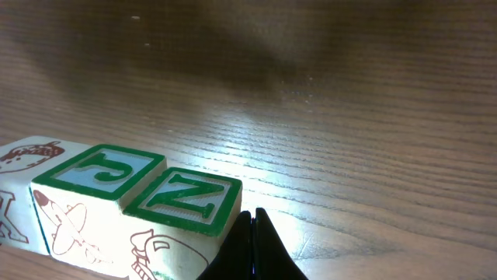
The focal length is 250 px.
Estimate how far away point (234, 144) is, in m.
0.166
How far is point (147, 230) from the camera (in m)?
0.081
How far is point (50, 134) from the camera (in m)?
0.189
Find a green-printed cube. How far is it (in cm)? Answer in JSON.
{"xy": [183, 212], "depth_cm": 8.6}
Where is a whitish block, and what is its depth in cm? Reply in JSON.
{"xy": [85, 190], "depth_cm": 8.4}
